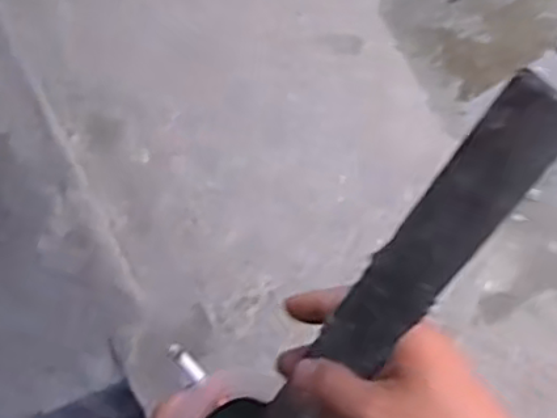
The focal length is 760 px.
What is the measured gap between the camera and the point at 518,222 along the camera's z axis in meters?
1.763

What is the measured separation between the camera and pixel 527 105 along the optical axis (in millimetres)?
283

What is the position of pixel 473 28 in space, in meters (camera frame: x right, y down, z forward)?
(0.499, -0.464, 1.970)

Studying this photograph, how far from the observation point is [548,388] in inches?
61.05

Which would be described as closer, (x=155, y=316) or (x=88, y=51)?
(x=155, y=316)

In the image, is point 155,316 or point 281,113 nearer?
point 155,316

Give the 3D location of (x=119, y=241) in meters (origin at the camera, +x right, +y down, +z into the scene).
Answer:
(-0.328, 0.068, 1.563)

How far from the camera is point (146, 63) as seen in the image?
174.7 cm

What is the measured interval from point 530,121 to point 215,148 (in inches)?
56.56

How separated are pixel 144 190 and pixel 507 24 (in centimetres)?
104.4

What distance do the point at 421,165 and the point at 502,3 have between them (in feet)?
1.926

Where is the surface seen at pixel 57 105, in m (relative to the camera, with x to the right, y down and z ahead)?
(-0.517, -0.241, 1.739)

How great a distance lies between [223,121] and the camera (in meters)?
1.719

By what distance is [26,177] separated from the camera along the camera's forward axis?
162.1 centimetres

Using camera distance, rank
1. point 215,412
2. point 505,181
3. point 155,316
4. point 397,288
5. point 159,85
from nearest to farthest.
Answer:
point 505,181
point 397,288
point 215,412
point 155,316
point 159,85

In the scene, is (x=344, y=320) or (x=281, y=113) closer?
(x=344, y=320)

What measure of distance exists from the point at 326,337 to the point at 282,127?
4.508ft

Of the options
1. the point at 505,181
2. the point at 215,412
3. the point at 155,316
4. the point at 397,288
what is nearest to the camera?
the point at 505,181

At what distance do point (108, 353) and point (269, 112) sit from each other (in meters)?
0.649

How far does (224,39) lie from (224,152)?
0.966 ft

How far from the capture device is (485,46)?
6.362 feet

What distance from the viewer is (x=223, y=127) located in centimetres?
171.4

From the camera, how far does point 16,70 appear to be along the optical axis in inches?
70.50
